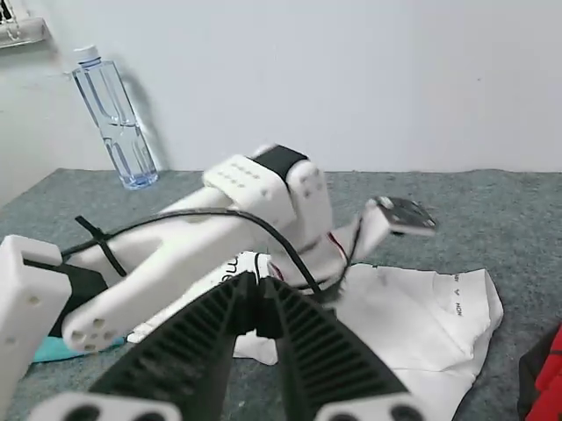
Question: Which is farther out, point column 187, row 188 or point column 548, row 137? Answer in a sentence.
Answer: Of point column 187, row 188 and point column 548, row 137, the one farther from the camera is point column 187, row 188.

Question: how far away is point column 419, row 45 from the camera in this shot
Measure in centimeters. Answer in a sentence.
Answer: The camera sees point column 419, row 45 at a depth of 50 centimeters.

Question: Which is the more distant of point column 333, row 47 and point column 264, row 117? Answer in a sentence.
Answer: Of point column 333, row 47 and point column 264, row 117, the one with the larger depth is point column 264, row 117.

